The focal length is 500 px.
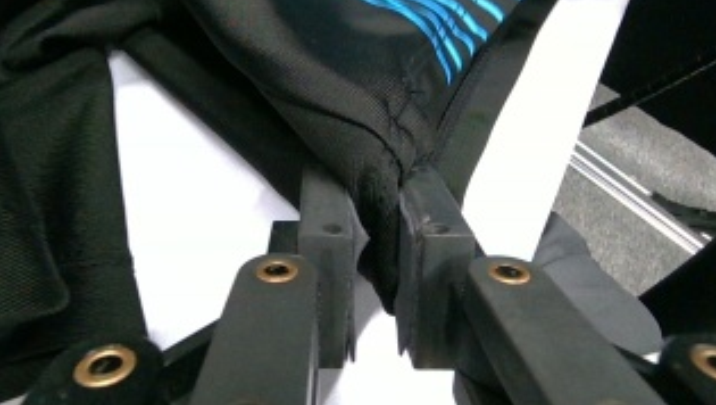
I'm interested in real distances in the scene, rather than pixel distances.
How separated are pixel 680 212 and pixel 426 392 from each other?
4.072 feet

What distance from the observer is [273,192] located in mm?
116

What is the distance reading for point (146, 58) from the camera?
0.121 meters

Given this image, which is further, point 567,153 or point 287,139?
point 567,153

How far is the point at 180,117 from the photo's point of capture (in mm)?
119

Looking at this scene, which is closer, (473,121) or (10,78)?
(10,78)

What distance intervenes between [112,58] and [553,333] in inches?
4.61

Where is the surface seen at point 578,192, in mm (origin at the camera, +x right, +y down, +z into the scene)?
(472, -23, 1084)

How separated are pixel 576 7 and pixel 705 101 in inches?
40.84

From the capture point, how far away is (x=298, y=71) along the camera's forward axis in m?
0.102

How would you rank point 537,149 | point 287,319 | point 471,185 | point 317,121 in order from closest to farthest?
point 287,319, point 317,121, point 471,185, point 537,149

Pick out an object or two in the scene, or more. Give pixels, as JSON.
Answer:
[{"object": "black cloth", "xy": [305, 44]}]

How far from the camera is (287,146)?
0.117 metres

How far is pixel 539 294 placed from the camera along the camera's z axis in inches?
2.81

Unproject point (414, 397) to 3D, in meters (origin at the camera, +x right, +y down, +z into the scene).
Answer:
(0.012, 0.041, 0.107)

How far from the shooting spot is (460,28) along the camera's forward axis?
0.505 ft

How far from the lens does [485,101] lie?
0.158 meters

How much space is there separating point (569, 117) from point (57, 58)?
154mm
